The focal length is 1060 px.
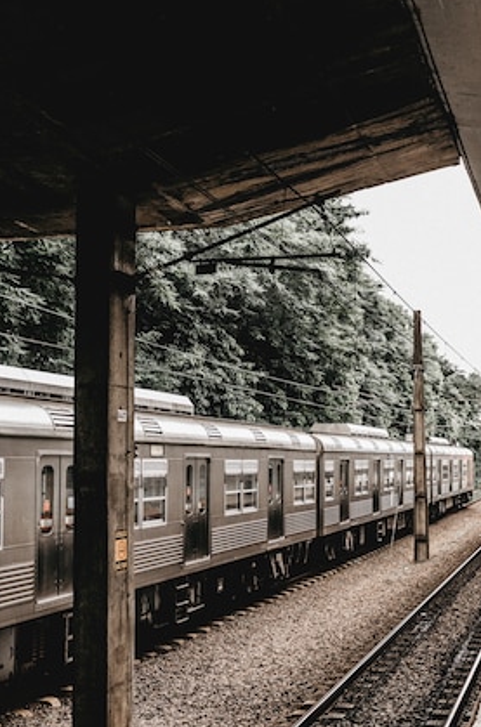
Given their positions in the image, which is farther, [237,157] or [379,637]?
[379,637]

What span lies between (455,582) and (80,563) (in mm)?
12564

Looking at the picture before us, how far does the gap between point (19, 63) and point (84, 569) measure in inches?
149

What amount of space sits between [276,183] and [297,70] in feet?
8.18

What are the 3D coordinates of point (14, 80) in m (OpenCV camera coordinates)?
(-1.52, -1.90, 7.15)

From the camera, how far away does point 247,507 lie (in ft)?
55.7

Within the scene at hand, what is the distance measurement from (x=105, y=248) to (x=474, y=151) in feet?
12.4

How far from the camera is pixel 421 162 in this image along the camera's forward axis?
1073 cm

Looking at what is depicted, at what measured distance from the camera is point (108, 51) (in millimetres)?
6939

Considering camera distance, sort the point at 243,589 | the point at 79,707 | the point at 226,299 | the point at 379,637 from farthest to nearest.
the point at 226,299
the point at 243,589
the point at 379,637
the point at 79,707

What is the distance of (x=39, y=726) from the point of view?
9350 millimetres

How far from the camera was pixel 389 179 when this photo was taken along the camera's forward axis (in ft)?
36.5

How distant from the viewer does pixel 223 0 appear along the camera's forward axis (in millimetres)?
6584

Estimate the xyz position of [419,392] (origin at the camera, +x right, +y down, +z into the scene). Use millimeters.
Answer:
(4090, 675, 24197)

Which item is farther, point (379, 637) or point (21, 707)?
point (379, 637)

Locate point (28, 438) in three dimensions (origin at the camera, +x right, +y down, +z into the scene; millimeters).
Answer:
(-2047, 721, 10303)

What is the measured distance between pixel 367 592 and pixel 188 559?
528 centimetres

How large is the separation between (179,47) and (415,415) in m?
18.2

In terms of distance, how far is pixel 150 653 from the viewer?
1275 centimetres

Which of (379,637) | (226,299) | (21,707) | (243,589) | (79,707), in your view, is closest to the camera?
(79,707)

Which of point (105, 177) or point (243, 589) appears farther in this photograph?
point (243, 589)

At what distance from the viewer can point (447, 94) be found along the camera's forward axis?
834 cm

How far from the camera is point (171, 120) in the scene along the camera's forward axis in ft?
26.4
